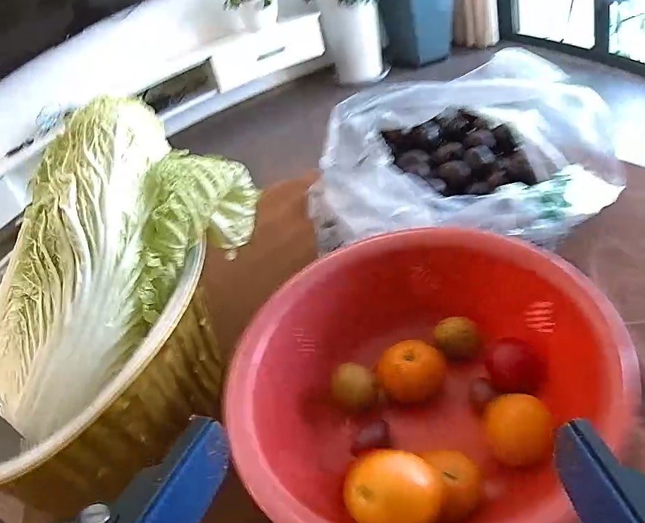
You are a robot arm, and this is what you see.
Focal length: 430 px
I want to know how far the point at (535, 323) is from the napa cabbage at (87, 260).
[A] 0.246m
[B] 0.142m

A

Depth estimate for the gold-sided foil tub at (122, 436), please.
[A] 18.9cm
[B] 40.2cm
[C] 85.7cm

A

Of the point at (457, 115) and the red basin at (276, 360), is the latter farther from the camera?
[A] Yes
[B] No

B

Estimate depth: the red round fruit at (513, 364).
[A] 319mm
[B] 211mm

B

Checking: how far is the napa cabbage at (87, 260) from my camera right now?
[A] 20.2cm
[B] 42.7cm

A

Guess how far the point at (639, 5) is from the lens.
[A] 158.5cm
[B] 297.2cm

A

